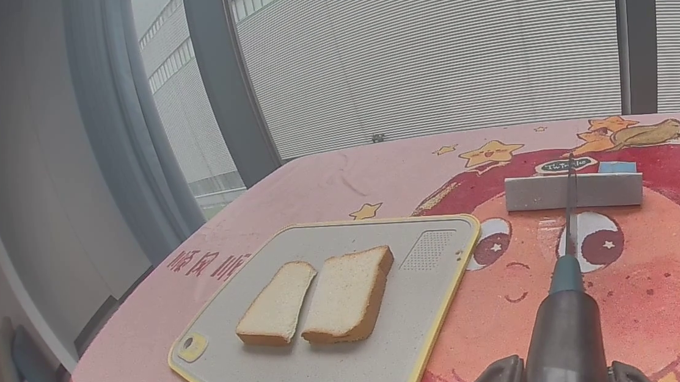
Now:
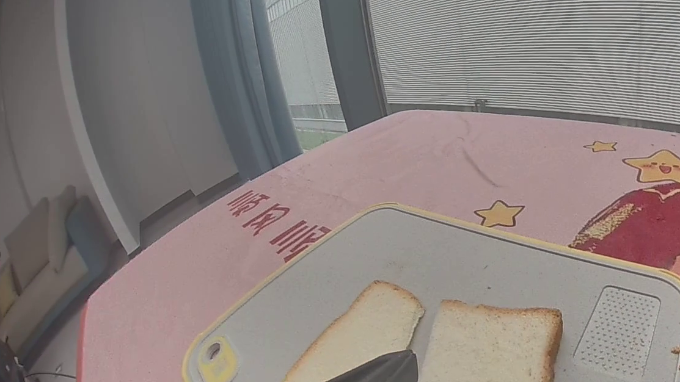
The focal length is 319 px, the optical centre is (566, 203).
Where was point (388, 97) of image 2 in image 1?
[281, 152]
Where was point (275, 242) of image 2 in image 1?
[215, 274]
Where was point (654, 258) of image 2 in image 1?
[461, 210]
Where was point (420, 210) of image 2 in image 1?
[312, 222]
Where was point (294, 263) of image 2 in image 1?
[231, 277]
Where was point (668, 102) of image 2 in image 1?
[528, 100]
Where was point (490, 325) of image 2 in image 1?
[349, 262]
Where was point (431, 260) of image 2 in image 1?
[320, 247]
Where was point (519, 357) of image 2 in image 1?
[363, 271]
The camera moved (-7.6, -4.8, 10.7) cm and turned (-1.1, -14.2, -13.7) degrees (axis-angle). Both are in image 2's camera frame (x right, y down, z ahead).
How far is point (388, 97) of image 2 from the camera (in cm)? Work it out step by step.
In image 1: (281, 152)
Lens distortion: too large to triangulate
Depth ~ 119.1 cm
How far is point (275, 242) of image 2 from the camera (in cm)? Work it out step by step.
In image 1: (215, 274)
Lens distortion: too large to triangulate
Depth ~ 20.9 cm
